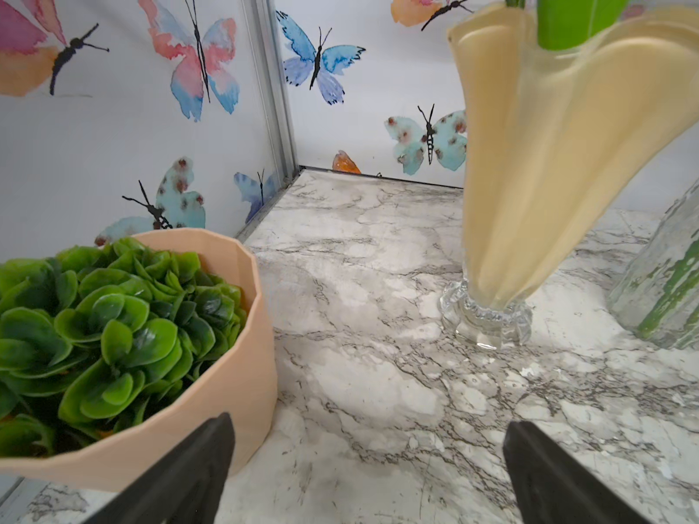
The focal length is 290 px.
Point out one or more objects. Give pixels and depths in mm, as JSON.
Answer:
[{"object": "yellow ruffled vase", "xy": [533, 159], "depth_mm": 148}, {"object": "tan pot", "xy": [236, 384], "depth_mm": 152}]

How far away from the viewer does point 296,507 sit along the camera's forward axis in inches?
7.62

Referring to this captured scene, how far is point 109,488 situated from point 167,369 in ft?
0.20

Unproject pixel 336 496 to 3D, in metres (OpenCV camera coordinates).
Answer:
(-0.008, 0.148, 0.196)

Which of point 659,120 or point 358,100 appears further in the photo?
point 358,100

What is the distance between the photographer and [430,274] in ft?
1.11

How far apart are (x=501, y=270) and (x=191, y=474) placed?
0.21 metres

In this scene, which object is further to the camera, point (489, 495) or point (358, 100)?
point (358, 100)

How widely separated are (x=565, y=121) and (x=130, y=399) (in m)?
0.23

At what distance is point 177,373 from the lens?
0.502 feet

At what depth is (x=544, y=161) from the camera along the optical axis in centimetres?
14.6

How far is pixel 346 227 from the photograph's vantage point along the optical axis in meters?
0.41

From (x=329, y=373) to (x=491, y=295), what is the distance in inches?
5.96

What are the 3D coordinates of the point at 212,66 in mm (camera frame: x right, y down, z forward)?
(-175, -237, 396)

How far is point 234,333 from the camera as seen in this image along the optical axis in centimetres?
18.7

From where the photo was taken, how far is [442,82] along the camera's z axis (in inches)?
16.81

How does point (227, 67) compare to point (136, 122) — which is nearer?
point (136, 122)

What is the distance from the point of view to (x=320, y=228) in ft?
1.36
